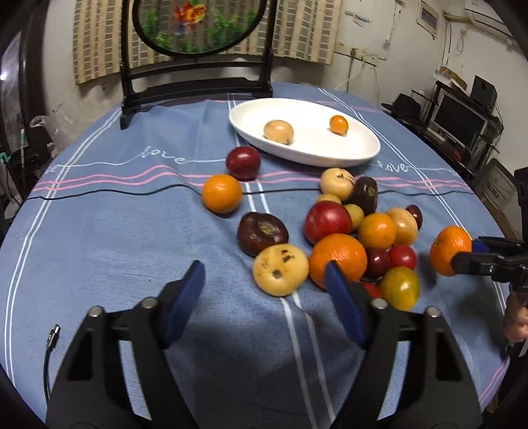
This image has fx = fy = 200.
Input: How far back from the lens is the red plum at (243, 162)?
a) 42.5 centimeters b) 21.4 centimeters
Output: b)
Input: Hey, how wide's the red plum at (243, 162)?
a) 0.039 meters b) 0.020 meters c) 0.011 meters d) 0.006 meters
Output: a)
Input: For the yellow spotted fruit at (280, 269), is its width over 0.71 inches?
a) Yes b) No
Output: a)
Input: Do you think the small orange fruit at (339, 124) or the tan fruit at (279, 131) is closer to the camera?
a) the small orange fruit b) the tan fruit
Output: b)
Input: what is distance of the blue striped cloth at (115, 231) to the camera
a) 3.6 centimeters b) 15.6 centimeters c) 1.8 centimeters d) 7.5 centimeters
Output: b)
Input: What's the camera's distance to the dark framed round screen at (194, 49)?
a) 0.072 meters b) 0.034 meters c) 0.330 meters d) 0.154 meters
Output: c)
